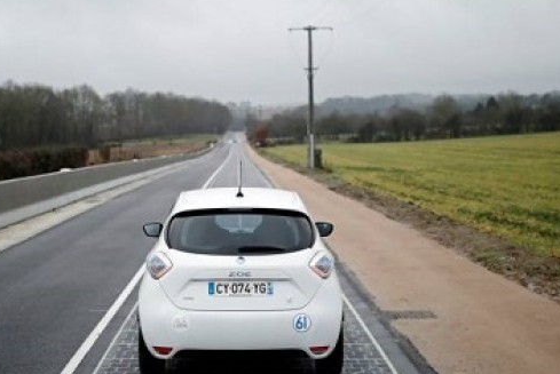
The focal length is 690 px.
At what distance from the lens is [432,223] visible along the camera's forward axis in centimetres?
1915

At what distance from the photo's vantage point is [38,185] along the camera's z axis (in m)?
21.1

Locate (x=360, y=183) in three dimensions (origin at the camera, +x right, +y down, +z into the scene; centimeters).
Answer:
(412, -15, 3619)

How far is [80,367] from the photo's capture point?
650 cm

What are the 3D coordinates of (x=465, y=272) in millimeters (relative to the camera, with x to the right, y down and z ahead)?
(3114, 1454, 11767)

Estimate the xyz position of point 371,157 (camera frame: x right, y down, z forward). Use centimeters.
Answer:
(988, -316, 7620)

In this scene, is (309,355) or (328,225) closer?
(309,355)

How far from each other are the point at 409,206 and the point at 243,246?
18795 millimetres

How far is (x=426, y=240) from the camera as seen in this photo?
15739mm

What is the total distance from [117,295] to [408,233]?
9109 mm

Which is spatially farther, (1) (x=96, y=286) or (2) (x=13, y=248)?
(2) (x=13, y=248)

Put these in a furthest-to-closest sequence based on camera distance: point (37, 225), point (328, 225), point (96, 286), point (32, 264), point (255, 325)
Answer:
point (37, 225) > point (32, 264) > point (96, 286) > point (328, 225) > point (255, 325)

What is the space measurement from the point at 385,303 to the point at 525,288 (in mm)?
2470

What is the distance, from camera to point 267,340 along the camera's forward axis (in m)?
5.67

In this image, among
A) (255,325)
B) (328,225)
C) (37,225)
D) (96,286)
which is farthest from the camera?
(37,225)

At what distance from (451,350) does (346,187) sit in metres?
25.7

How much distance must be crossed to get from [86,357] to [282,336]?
2.33m

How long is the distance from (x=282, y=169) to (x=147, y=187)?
18.0 metres

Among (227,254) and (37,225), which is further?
(37,225)

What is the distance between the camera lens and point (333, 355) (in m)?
6.12

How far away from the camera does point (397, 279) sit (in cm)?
1110

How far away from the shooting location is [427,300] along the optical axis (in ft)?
31.7

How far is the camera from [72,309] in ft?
28.7
